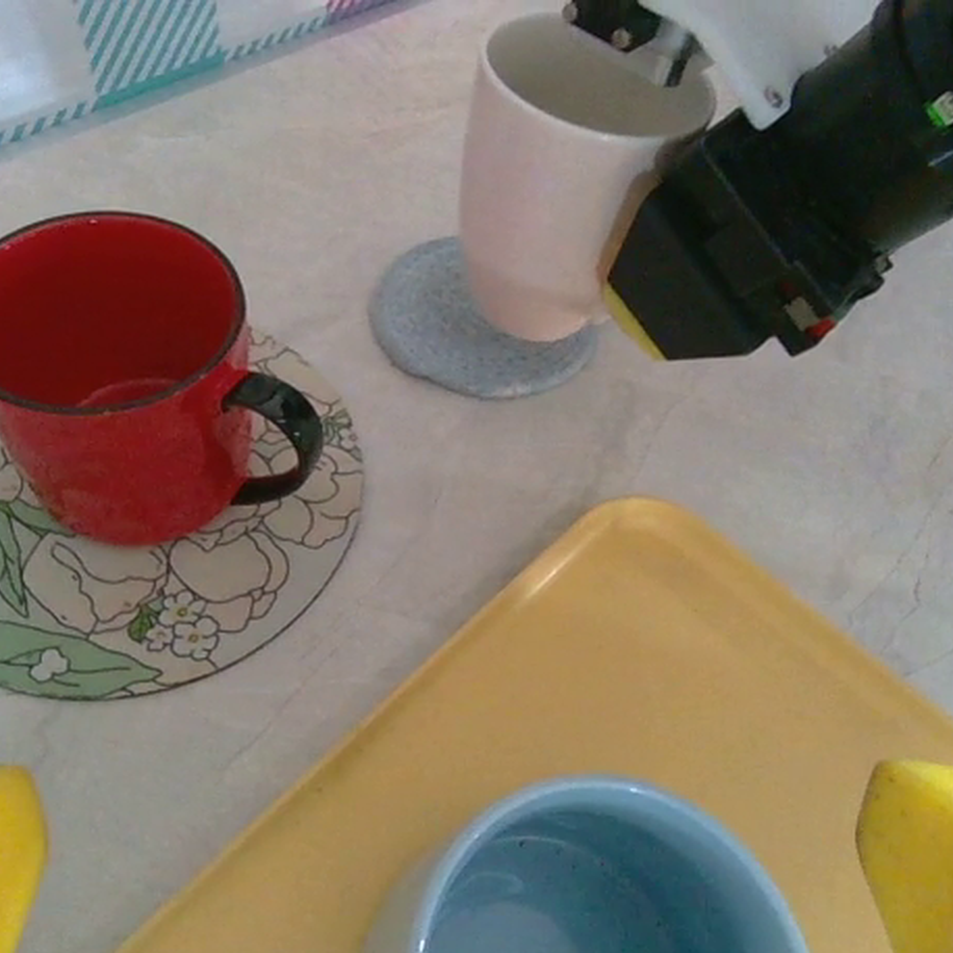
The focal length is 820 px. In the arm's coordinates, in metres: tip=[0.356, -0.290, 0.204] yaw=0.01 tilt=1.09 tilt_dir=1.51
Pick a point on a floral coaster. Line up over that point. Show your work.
Floral coaster: pixel (46, 612)
Where the gripper would land: (389, 944)
Error right in the image ≈ -0.118 m
Error up in the image ≈ 0.112 m
Image right, in the arm's axes = (cos(yaw), sin(yaw)) = (cos(0.01), sin(0.01)) = (1.000, 0.010)
Image up, in the arm's axes = (-sin(yaw), cos(yaw)) = (-0.010, 1.000)
Move = error right × image right + error up × image up = -0.118 × (1.000, 0.010) + 0.112 × (-0.010, 1.000) = (-0.119, 0.111) m
Goal = tip + move = (0.356, -0.290) + (-0.119, 0.111) = (0.237, -0.179) m
Distance to move = √((-0.119)² + 0.111²) = 0.163 m
Already lined up (within 0.02 m)? 0.163 ≥ 0.02, so no
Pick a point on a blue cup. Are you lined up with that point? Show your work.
Blue cup: pixel (591, 885)
Where the gripper would land: (389, 944)
Error right in the image ≈ 0.067 m
Error up in the image ≈ 0.026 m
Image right, in the arm's axes = (cos(yaw), sin(yaw)) = (cos(0.01), sin(0.01)) = (1.000, 0.010)
Image up, in the arm's axes = (-sin(yaw), cos(yaw)) = (-0.010, 1.000)
Move = error right × image right + error up × image up = 0.067 × (1.000, 0.010) + 0.026 × (-0.010, 1.000) = (0.067, 0.027) m
Goal = tip + move = (0.356, -0.290) + (0.067, 0.027) = (0.423, -0.263) m
Distance to move = √(0.067² + 0.027²) = 0.072 m
Lined up (within 0.02 m)? 0.072 ≥ 0.02, so no
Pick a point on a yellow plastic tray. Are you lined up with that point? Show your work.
Yellow plastic tray: pixel (644, 654)
Where the gripper would land: (389, 944)
Error right in the image ≈ 0.097 m
Error up in the image ≈ 0.107 m
Image right, in the arm's axes = (cos(yaw), sin(yaw)) = (cos(0.01), sin(0.01)) = (1.000, 0.010)
Image up, in the arm's axes = (-sin(yaw), cos(yaw)) = (-0.010, 1.000)
Move = error right × image right + error up × image up = 0.097 × (1.000, 0.010) + 0.107 × (-0.010, 1.000) = (0.096, 0.108) m
Goal = tip + move = (0.356, -0.290) + (0.096, 0.108) = (0.452, -0.182) m
Distance to move = √(0.096² + 0.108²) = 0.144 m
Lined up (within 0.02 m)? 0.144 ≥ 0.02, so no
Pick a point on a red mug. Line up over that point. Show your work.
Red mug: pixel (96, 327)
Where the gripper would land: (389, 944)
Error right in the image ≈ -0.113 m
Error up in the image ≈ 0.205 m
Image right, in the arm's axes = (cos(yaw), sin(yaw)) = (cos(0.01), sin(0.01)) = (1.000, 0.010)
Image up, in the arm's axes = (-sin(yaw), cos(yaw)) = (-0.010, 1.000)
Move = error right × image right + error up × image up = -0.113 × (1.000, 0.010) + 0.205 × (-0.010, 1.000) = (-0.115, 0.204) m
Goal = tip + move = (0.356, -0.290) + (-0.115, 0.204) = (0.241, -0.086) m
Distance to move = √((-0.115)² + 0.204²) = 0.234 m
Already lined up (within 0.02 m)? 0.234 ≥ 0.02, so no
